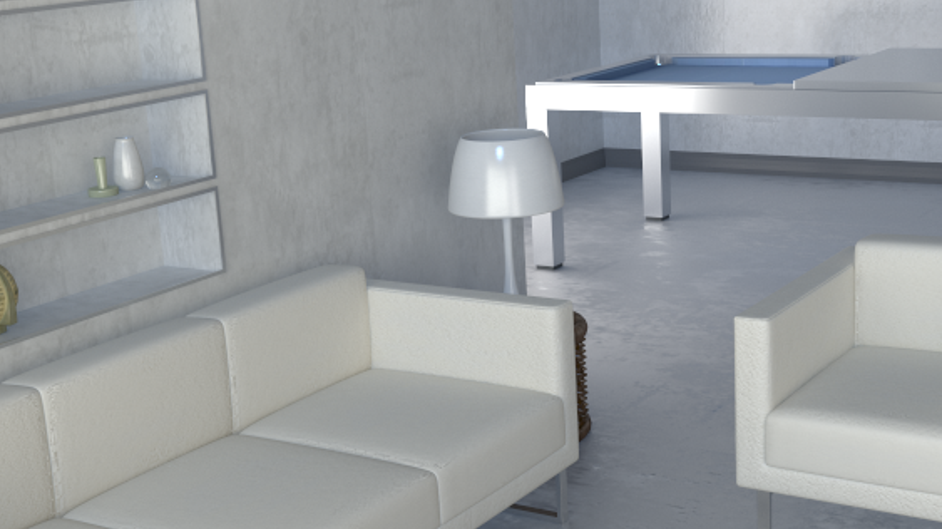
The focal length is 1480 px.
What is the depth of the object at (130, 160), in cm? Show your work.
Endpoints: (120, 137), (131, 191)
True size: about 14.0 cm
Size in the image = sqrt((131 - 120)^2 + (191 - 137)^2) = 55 px
Depth = focal length * true size / size in the image = 1480 * 14.0 / 55 = 376.7 cm
